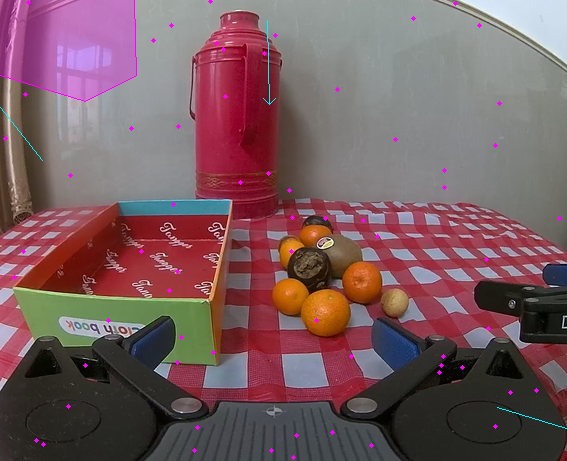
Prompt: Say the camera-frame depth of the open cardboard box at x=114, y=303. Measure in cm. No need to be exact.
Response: 16

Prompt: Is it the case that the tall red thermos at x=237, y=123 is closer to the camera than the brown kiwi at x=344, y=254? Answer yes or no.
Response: No.

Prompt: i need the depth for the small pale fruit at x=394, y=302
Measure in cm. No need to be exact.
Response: 25

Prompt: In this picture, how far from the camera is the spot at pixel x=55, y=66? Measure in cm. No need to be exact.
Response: 48

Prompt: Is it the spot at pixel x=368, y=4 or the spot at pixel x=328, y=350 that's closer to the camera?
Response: spot at pixel x=328, y=350

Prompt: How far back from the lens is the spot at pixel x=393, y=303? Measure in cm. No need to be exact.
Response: 25

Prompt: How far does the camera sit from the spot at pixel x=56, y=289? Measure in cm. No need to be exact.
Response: 22

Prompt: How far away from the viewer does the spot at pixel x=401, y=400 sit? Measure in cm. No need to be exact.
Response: 6

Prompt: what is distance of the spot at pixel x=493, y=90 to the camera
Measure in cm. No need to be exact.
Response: 59

